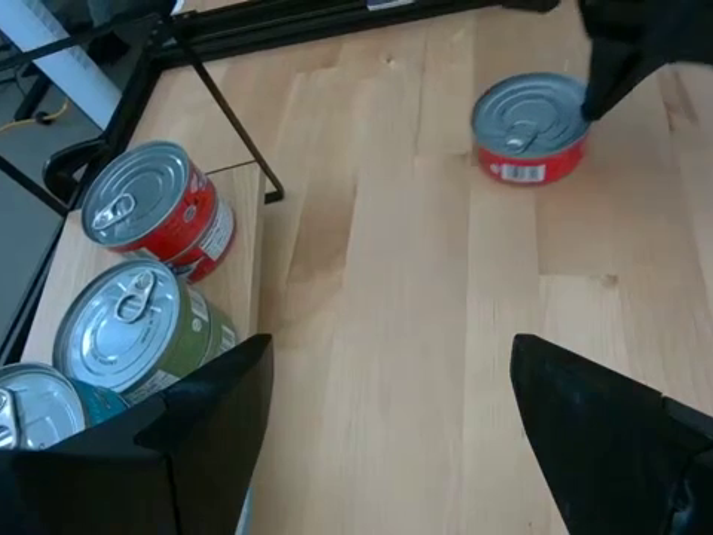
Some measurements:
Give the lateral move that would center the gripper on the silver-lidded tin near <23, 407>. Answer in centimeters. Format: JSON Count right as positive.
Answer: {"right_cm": -13.7}
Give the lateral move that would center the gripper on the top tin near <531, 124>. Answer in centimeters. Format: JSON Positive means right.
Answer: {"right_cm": 11.9}
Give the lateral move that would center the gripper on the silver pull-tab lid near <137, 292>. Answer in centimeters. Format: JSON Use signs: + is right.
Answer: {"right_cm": -13.5}
